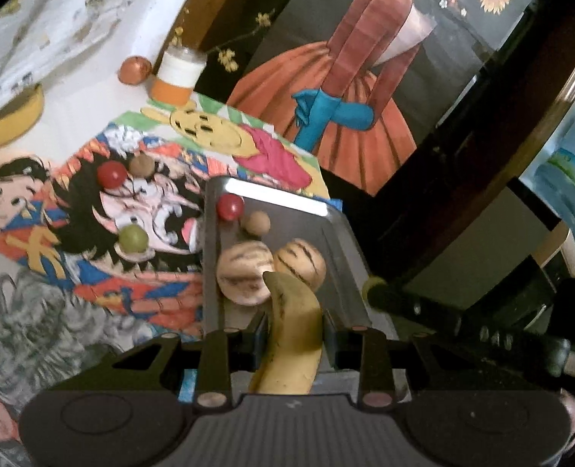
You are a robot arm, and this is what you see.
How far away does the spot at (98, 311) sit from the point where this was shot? 15.8 centimetres
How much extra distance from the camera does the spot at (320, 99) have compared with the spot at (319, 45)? 10.3 centimetres
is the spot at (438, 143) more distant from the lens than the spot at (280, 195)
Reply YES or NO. YES
